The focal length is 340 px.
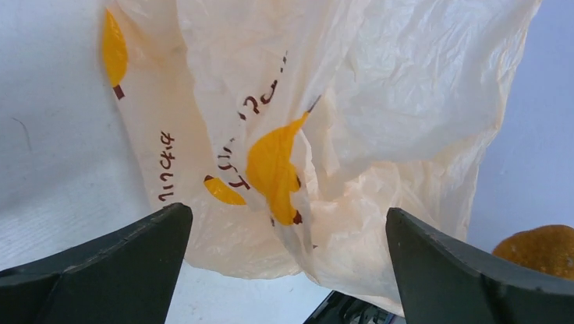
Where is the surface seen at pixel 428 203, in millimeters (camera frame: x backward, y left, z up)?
(-277, -119, -35)

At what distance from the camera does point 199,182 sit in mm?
205

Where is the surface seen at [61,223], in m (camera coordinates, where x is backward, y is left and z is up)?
(-0.192, 0.127, -0.035)

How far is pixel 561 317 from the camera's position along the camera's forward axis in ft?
0.155

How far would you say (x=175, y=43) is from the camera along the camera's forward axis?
21.2cm

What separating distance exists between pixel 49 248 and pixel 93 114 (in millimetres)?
79

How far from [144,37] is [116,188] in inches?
3.64

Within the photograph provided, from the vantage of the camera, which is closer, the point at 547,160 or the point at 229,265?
the point at 229,265

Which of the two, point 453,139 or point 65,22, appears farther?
point 453,139

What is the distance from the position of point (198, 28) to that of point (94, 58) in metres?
0.078

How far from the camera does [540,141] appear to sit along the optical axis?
53.9 cm

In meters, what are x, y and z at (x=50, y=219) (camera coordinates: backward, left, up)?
(-0.187, 0.130, -0.032)

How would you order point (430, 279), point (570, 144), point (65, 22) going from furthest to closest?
point (570, 144)
point (65, 22)
point (430, 279)

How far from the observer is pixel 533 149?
21.68 inches

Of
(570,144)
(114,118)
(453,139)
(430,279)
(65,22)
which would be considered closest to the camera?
(430,279)

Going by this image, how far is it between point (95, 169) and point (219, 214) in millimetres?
77

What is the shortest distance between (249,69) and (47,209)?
13.8cm

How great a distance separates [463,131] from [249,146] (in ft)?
0.712

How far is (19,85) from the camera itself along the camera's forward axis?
171mm

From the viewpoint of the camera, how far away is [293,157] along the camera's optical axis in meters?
0.137

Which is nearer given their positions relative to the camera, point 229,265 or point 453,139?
point 229,265

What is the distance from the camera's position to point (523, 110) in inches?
21.19

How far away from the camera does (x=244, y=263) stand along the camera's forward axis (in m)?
0.208
